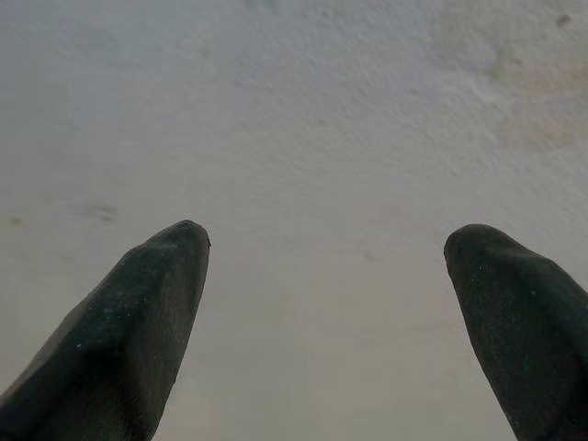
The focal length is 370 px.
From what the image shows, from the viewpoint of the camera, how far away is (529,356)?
67 millimetres

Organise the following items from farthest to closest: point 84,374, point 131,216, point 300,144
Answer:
point 131,216 → point 300,144 → point 84,374

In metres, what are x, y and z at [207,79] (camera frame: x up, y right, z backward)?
(0.069, -0.043, -0.189)

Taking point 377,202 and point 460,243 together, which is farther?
point 377,202

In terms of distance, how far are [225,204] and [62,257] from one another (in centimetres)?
16.3

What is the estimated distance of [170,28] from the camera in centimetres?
17.7

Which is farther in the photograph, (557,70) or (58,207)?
(58,207)

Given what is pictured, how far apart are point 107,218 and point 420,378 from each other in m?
0.264

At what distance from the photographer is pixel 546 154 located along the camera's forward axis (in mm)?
179

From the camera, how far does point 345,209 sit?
0.221 meters

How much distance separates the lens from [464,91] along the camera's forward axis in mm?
170

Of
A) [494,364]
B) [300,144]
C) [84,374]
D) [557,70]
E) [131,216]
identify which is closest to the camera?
[84,374]

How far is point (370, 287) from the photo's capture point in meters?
0.252

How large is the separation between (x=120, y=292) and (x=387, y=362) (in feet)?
0.880

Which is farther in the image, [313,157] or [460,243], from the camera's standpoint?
[313,157]

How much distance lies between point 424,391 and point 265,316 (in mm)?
143

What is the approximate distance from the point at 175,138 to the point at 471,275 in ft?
0.577

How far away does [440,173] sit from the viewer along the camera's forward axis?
7.69 inches

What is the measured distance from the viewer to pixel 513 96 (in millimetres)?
167

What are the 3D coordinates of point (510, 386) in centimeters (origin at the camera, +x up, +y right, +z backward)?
(-3.4, 4.3, -7.3)

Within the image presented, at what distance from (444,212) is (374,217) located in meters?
0.038

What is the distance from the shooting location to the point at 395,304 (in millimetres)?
255

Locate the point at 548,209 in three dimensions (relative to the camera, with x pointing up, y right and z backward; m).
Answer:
(0.003, 0.135, -0.195)
